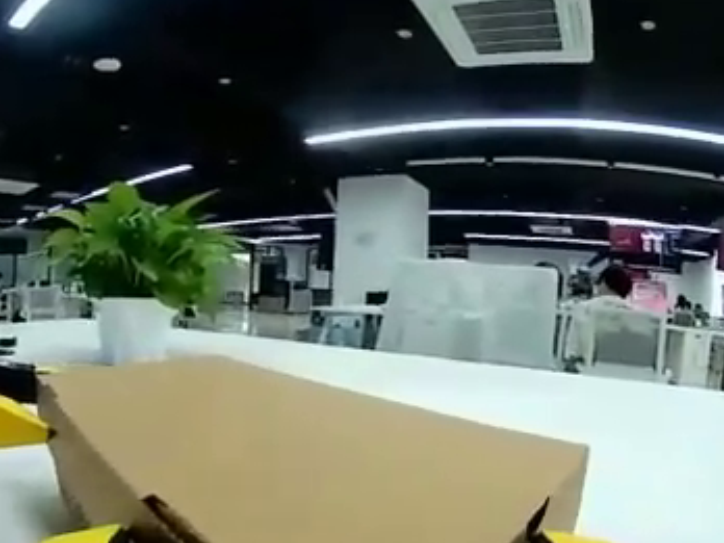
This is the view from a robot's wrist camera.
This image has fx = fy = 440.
(1) Where along the depth axis is the box at column 321, row 521, counting from the camera? Answer in a sentence.
Solution: Relative to the camera, the box at column 321, row 521 sits at a depth of 0.1 m.
(2) Where along the depth axis is the plant at column 134, row 279, counting from the camera? Answer in a sentence.
Solution: Relative to the camera, the plant at column 134, row 279 sits at a depth of 0.7 m.
(3) Where along the depth axis is the surface at column 556, row 248, counting from the camera? Answer in a sentence.
Solution: Relative to the camera, the surface at column 556, row 248 sits at a depth of 5.4 m.
(4) Where along the depth axis is the surface at column 321, row 292, counting from the camera? Answer in a sentence.
Solution: Relative to the camera, the surface at column 321, row 292 sits at a depth of 5.1 m.
(5) Where along the depth axis is the surface at column 508, row 234, counting from the camera? Answer in a sentence.
Solution: Relative to the camera, the surface at column 508, row 234 sits at a depth of 5.5 m.
(6) Where along the depth axis is the surface at column 148, row 504, counting from the camera? Answer in a sentence.
Solution: Relative to the camera, the surface at column 148, row 504 sits at a depth of 0.1 m.
